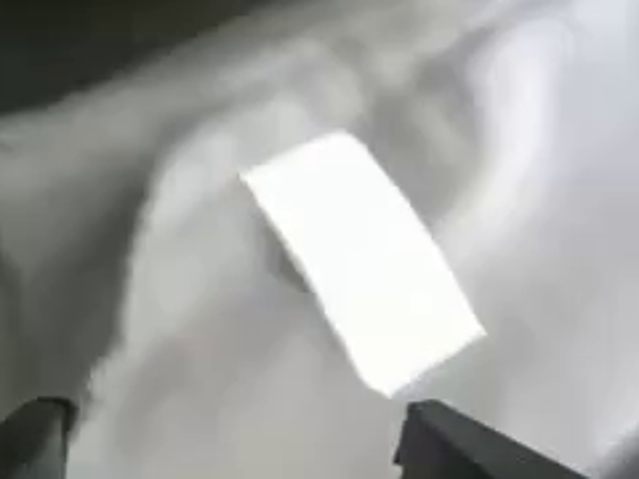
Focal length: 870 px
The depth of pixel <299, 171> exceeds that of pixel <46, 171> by 26 millimetres.
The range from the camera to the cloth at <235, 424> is 162 millimetres.
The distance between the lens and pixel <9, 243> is 141 millimetres.
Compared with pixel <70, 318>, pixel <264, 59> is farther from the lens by 22 millimetres.
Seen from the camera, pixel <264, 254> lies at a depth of 166 millimetres.
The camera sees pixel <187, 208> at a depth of 158 millimetres.
